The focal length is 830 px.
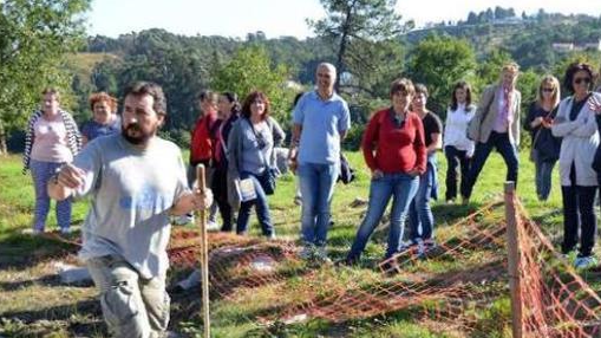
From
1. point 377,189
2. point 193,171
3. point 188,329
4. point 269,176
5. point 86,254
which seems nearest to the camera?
point 86,254

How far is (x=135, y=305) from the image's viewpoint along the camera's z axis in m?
4.21

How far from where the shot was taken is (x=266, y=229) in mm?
9109

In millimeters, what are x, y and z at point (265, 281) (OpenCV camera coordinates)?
(-310, 995, 7348)

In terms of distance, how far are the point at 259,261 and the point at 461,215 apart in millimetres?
3285

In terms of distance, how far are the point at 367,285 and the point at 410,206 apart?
1658 millimetres

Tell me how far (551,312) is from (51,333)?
12.5 feet

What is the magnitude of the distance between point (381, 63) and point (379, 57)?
622mm

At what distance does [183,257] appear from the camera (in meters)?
8.44

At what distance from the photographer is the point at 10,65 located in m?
34.6

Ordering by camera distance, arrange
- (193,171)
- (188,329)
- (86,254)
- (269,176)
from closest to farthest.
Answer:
(86,254), (188,329), (269,176), (193,171)

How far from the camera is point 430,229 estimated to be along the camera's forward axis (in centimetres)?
838

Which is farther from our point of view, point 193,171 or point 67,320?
point 193,171

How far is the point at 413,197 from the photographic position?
799 cm

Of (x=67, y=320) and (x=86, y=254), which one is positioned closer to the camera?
(x=86, y=254)

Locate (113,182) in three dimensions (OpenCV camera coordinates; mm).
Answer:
(-928, 71, 4275)

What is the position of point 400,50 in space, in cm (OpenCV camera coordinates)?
(865, -1020, 7166)

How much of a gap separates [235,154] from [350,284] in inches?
97.5

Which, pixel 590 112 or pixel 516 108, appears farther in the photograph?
pixel 516 108

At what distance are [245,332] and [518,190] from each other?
7728 millimetres

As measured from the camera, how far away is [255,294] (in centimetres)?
700

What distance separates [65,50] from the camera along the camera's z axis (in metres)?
36.0

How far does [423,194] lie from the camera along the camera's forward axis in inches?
324
